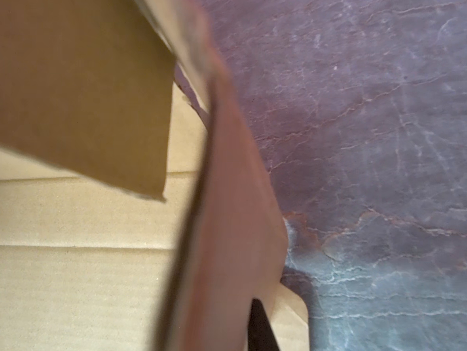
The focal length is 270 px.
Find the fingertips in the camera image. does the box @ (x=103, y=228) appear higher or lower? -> Higher
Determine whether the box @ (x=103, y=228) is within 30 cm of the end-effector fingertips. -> Yep
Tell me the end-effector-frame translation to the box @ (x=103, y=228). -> Left by 9.2 cm, down by 3.6 cm, forward by 9.1 cm
